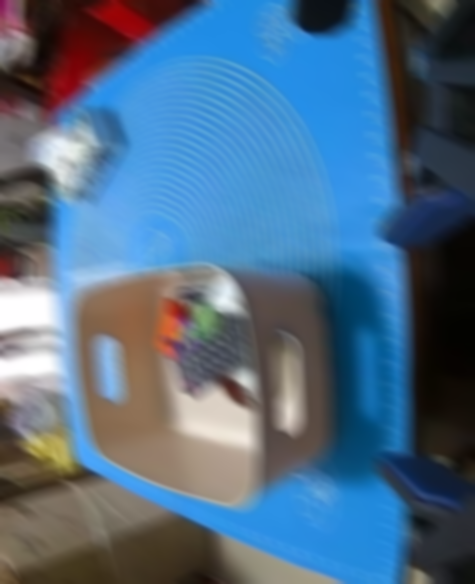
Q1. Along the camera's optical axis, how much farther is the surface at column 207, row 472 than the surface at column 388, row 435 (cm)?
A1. 6.4cm

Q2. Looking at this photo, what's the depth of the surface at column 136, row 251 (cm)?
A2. 64.7cm

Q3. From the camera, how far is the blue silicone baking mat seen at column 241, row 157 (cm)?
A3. 49.7cm

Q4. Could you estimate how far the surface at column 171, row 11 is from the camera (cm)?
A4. 102.4cm

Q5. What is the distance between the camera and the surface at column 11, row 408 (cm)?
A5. 199.9cm

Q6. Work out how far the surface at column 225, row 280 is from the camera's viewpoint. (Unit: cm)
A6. 45.3cm

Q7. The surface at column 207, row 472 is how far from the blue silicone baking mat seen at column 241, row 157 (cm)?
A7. 33.2cm

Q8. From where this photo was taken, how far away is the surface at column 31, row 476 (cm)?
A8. 159.4cm

